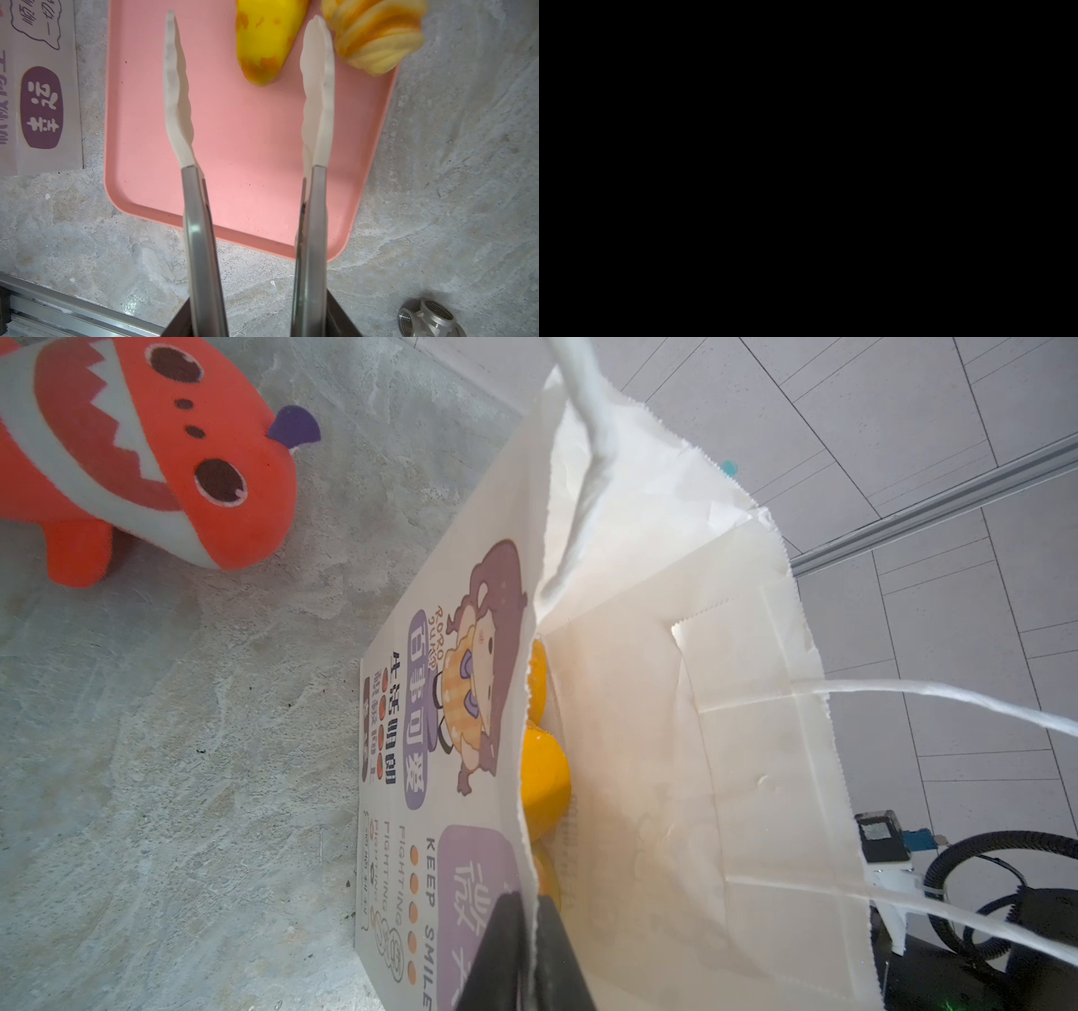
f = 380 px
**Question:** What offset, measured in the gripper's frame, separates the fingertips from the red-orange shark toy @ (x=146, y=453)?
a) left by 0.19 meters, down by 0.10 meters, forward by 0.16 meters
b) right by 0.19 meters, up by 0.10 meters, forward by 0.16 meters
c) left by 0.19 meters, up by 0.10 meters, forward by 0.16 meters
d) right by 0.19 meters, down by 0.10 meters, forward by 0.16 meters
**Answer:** c

